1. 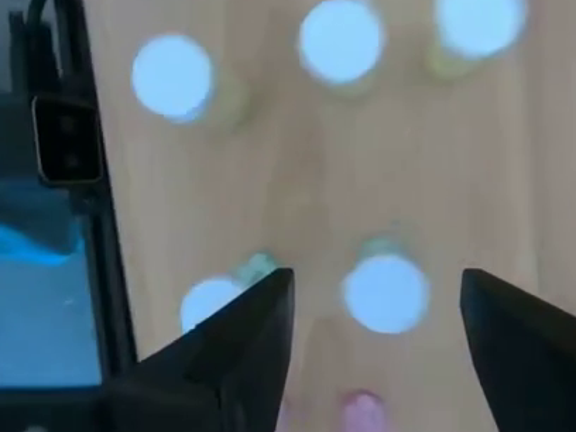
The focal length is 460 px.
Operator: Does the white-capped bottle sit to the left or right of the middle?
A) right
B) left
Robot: A
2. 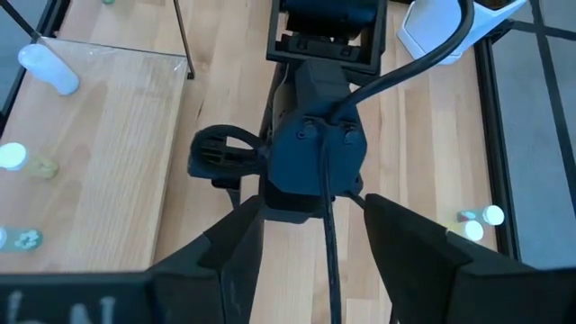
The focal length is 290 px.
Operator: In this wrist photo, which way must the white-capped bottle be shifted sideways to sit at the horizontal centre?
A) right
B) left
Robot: A
